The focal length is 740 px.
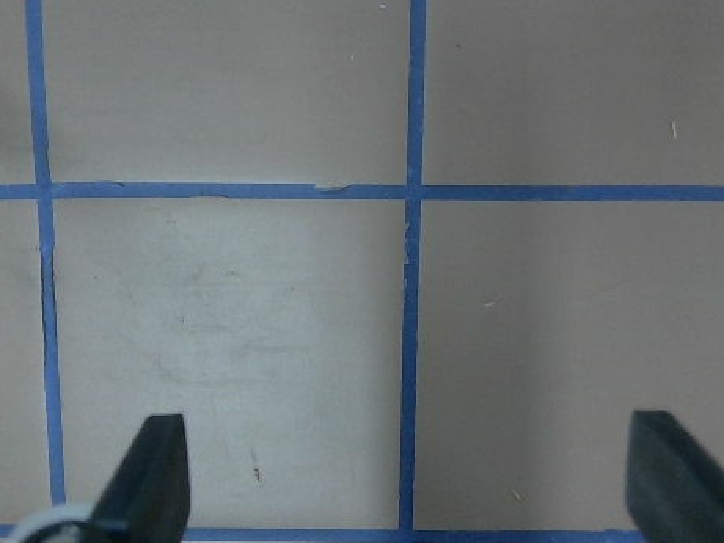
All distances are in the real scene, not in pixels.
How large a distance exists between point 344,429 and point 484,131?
0.719 feet

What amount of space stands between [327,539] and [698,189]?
342 millimetres

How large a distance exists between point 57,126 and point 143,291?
11.9 cm

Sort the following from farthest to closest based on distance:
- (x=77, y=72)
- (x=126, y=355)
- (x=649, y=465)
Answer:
(x=126, y=355) → (x=77, y=72) → (x=649, y=465)

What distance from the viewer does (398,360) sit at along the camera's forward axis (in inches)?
19.46

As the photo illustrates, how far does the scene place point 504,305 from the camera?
48.8cm

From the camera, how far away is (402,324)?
49.0 centimetres

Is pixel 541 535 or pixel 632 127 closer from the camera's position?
pixel 632 127

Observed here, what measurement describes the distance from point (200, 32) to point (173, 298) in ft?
0.568

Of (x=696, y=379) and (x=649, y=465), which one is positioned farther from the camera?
(x=696, y=379)

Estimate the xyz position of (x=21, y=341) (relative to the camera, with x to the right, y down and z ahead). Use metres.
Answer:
(-0.229, 0.047, 0.492)

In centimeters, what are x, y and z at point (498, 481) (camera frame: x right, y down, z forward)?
(9.4, 14.4, 50.9)

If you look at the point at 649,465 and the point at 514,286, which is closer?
the point at 649,465

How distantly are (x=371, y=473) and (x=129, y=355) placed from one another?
182 mm

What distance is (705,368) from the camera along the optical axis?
1.626 feet

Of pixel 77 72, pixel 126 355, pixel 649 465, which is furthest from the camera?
pixel 126 355

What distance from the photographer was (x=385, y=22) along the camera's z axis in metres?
0.457

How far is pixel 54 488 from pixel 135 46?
1.002 feet

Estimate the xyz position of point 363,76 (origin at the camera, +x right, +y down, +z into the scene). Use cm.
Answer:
(0.1, -12.4, 46.2)

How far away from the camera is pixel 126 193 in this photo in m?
0.475

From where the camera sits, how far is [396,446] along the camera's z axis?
50.5 cm

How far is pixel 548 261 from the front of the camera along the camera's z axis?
0.483m

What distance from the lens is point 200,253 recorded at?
0.482m
